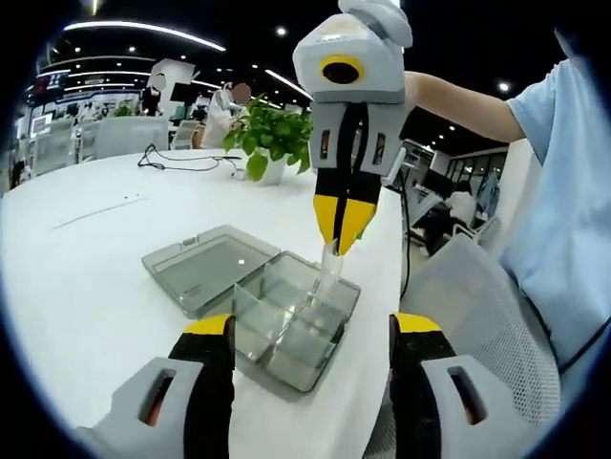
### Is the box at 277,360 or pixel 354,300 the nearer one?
box at 277,360

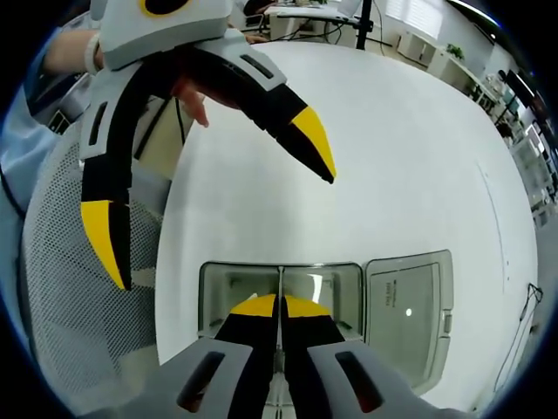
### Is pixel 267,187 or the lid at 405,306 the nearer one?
lid at 405,306

